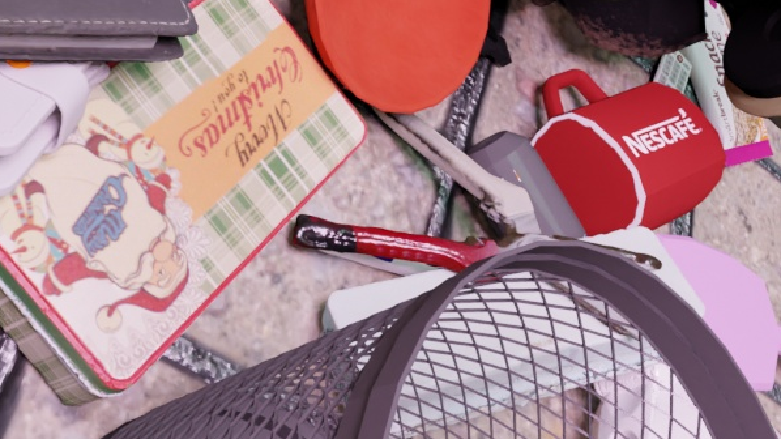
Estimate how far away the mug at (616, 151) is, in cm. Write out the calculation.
Edge pixels: (533, 149), (724, 150)
Physical size across the line of sight: about 12.0 cm
Apparent size = sqrt((724 - 533)^2 + (150 - 149)^2) = 191 px
Focal length: about 1200 px
Depth = focal length * physical size / apparent size = 1200 * 12.0 / 191 = 75.4 cm
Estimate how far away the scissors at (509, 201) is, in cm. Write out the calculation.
Edge pixels: (293, 229), (654, 212)
Physical size across the line of sight: about 19.2 cm
Apparent size = sqrt((654 - 293)^2 + (229 - 212)^2) = 361 px
Depth = focal length * physical size / apparent size = 1200 * 19.2 / 361 = 63.8 cm
